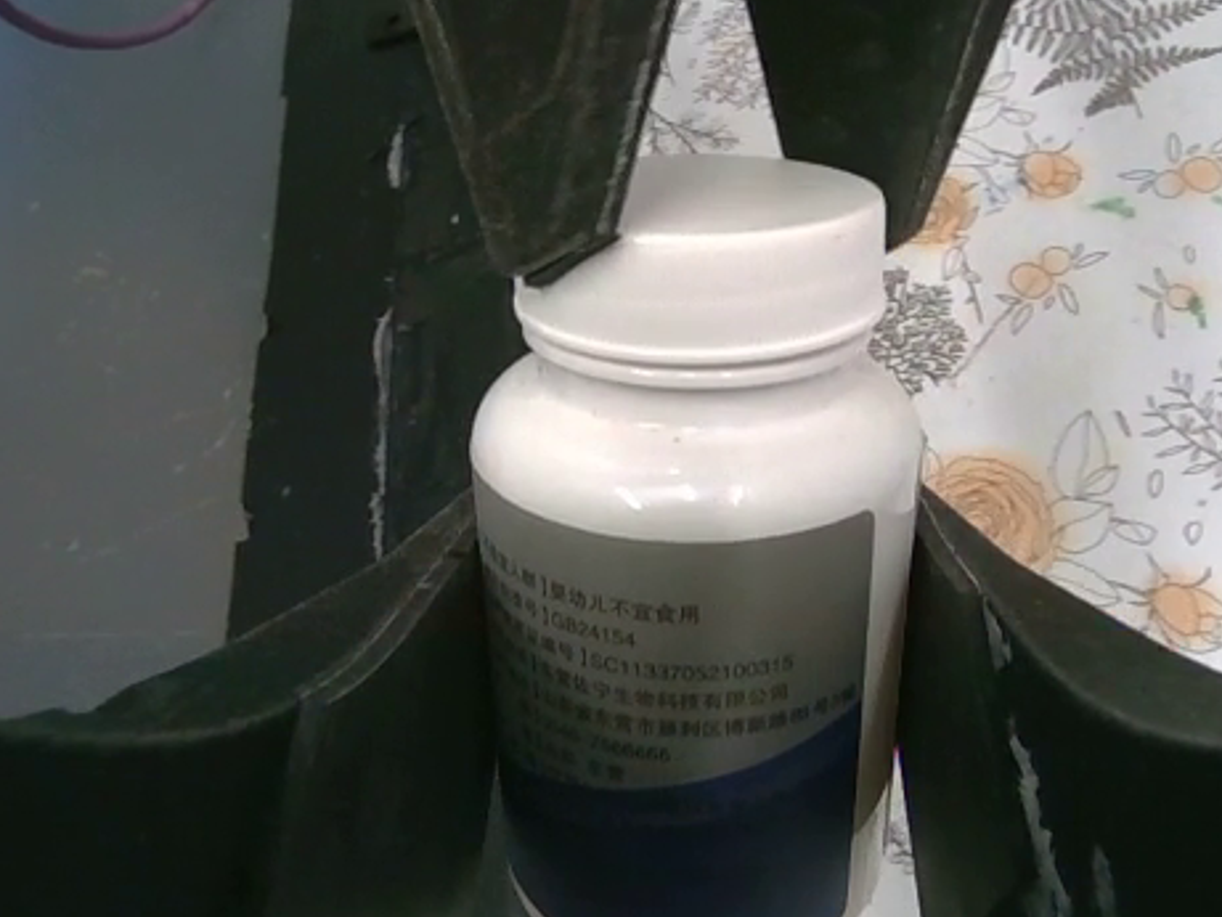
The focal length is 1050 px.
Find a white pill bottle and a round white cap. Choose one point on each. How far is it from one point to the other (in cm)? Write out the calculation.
White pill bottle: at (698, 449), depth ≈ 9.8 cm
Round white cap: at (746, 261), depth ≈ 9.4 cm
Gap in the image plane ≈ 1.8 cm
Depth gap = 9.8 - 9.4 = 0.4 cm
Straight-line distance = sqrt(gap in the image plane^2 + depth gap^2) = sqrt(1.8^2 + 0.4^2) = 1.8 cm
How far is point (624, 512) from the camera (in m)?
0.10
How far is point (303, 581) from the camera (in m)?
0.34
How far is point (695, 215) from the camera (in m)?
0.10
